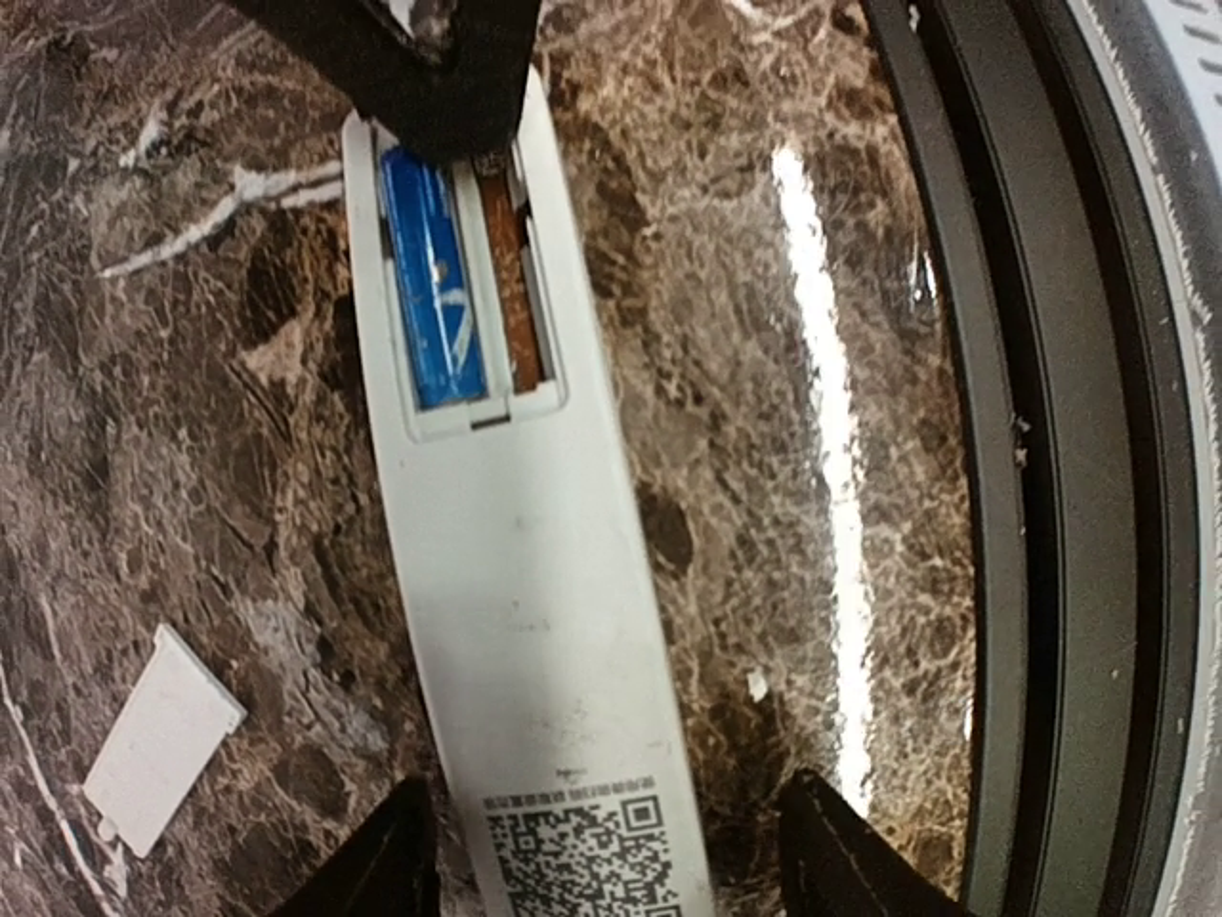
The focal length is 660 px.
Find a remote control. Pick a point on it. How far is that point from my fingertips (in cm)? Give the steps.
Where the fingertips would meet: pixel (611, 808), depth: about 9.2 cm
Remote control: pixel (545, 633), depth: about 8.6 cm
Ahead = object depth - fingertip depth = 8.6 - 9.2 = -0.6 cm
Right of the fingertips: about -0.9 cm
Down from the fingertips: about -3.1 cm
Distance = sqrt(ahead^2 + right^2 + down^2) = sqrt((-0.6)^2 + (-0.9)^2 + (-3.1)^2) = 3.3 cm
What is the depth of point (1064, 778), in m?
0.10
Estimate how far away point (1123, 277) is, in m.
0.10
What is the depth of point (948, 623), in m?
0.10
